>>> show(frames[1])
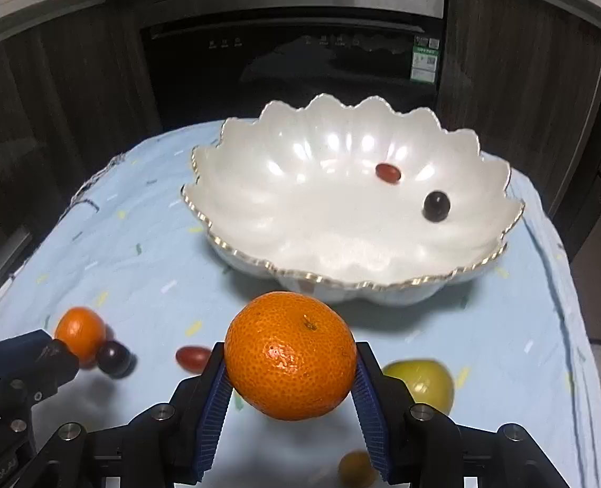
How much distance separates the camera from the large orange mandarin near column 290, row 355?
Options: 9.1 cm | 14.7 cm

9.1 cm

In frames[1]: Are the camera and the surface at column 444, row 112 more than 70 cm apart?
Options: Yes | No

No

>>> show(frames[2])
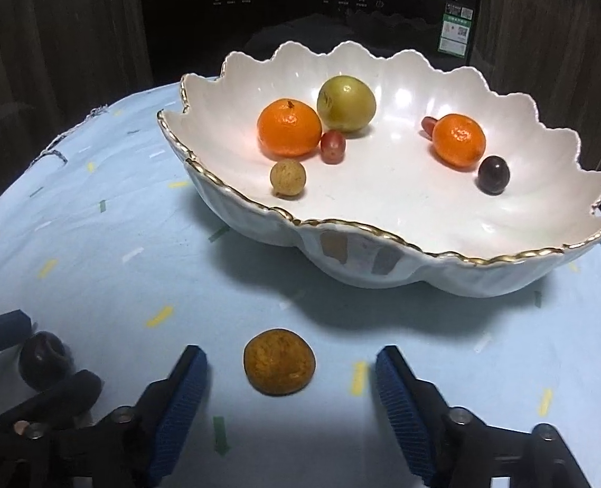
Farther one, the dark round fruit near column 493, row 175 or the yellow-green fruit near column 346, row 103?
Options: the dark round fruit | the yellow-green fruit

the yellow-green fruit

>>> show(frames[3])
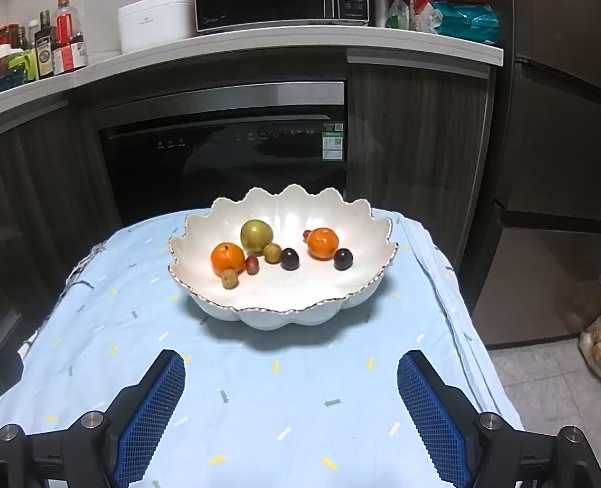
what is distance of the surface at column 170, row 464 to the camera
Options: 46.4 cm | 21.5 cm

21.5 cm

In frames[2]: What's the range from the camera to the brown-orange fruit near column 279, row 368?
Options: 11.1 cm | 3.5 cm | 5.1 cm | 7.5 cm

11.1 cm

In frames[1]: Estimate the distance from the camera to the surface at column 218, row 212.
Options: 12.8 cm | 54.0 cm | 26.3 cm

26.3 cm

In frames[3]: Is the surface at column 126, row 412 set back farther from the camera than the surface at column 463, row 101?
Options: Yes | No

No

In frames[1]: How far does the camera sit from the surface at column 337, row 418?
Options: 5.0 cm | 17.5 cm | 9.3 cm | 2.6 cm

17.5 cm

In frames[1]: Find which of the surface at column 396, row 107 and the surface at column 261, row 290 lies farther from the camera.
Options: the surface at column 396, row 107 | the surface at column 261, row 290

the surface at column 396, row 107

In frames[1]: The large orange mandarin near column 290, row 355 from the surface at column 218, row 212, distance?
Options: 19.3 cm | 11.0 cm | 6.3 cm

19.3 cm

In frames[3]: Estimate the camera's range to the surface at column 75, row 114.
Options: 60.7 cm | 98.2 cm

60.7 cm

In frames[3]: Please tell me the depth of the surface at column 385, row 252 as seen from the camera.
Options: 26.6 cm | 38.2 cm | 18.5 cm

38.2 cm

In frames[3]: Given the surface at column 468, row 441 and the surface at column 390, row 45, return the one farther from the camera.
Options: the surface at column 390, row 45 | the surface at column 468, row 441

the surface at column 390, row 45

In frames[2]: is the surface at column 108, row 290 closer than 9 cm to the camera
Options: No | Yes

No

